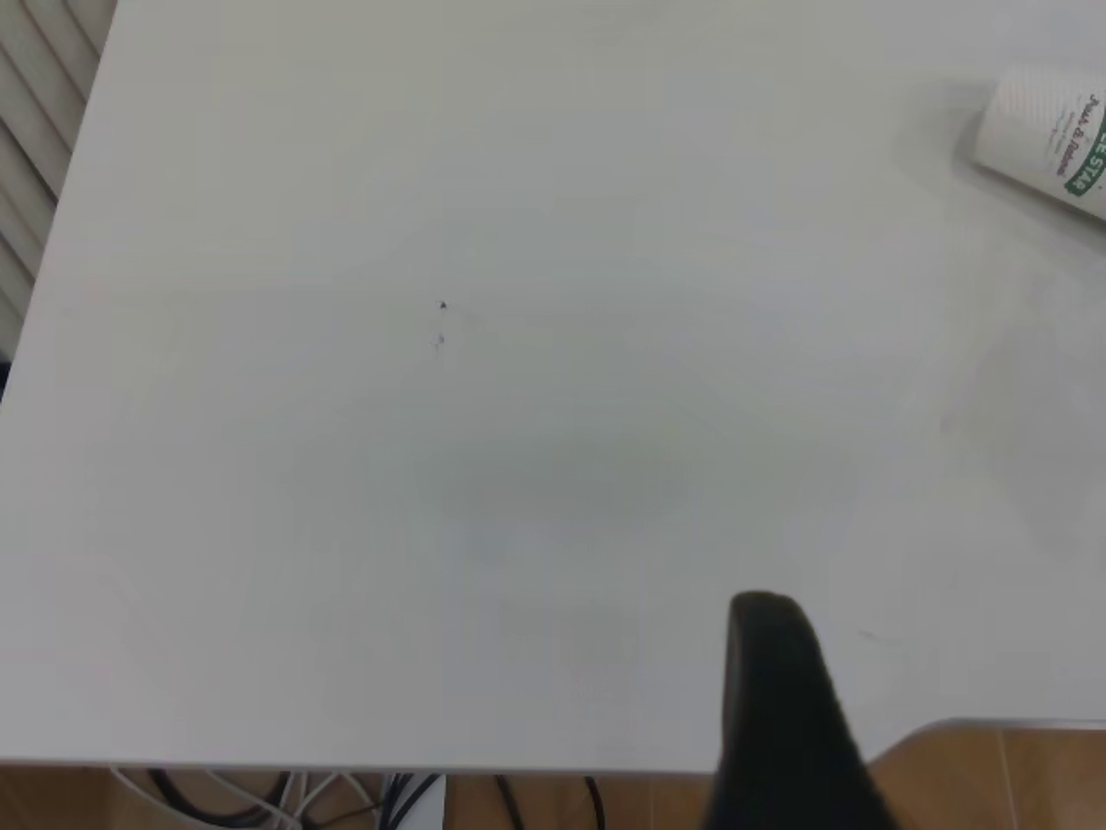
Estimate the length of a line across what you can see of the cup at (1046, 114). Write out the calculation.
True size: about 6.1 cm
Endpoints: (1038, 191), (1051, 69)
Size in pixels = sqrt((1051 - 1038)^2 + (191 - 69)^2) = 123 px
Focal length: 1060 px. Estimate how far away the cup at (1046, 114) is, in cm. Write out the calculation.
Distance = focal length * true size / size in pixels = 1060 * 6.1 / 123 = 52.6 cm
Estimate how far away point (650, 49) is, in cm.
63.7
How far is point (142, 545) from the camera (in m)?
0.507
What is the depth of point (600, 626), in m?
0.485
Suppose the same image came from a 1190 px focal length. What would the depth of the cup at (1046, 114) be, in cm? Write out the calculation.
Distance = focal length * true size / size in pixels = 1190 * 6.1 / 123 = 59.0 cm
